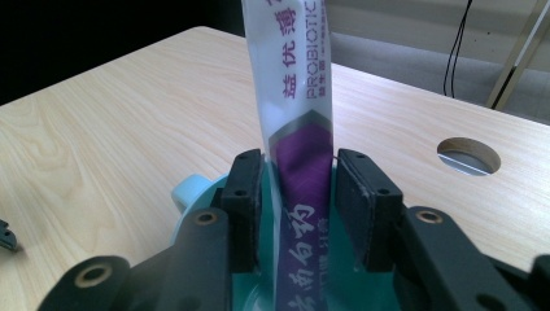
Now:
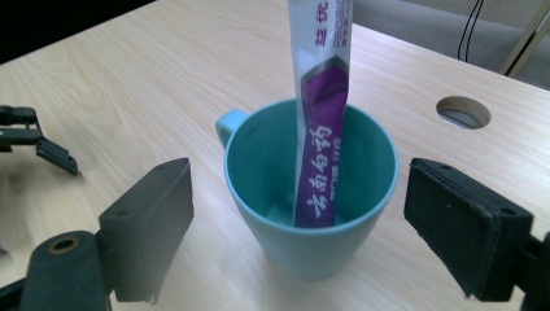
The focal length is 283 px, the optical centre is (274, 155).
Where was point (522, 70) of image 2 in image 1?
[507, 102]
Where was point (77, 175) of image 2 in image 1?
[17, 252]
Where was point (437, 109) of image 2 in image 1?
[438, 153]
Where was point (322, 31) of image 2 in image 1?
[291, 79]
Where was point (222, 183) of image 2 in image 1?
hidden
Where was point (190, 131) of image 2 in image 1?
[158, 190]
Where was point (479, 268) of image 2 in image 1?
on the gripper
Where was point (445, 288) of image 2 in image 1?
out of view
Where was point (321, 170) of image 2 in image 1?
[303, 262]
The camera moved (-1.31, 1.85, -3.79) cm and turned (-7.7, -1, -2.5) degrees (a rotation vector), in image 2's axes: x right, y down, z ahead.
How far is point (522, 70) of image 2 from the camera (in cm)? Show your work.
Match in image 1: (507, 102)
Lens distortion: small
Without the rotation = (507, 102) rotated by (7.7, 1, 2.5) degrees = (526, 71)
Shift in x = 526 - 522 = 4 px, too small to triangulate
Depth ≈ 119.8 cm
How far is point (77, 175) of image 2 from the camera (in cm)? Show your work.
Match in image 1: (17, 252)
Lens distortion: small
Without the rotation = (17, 252) rotated by (7.7, 1, 2.5) degrees = (31, 200)
Shift in x = 31 - 77 = -46 px
Pixels from centre = 31 - 274 = -243 px
Depth = (focal length × move right - pixels from centre × move ahead) / shift = (283 × (-1.31) - (-243) × (-3.79)) / (-46) = (-370.73 - 920.97) / (-46) = -1291.7 / (-46) = 28.1 cm
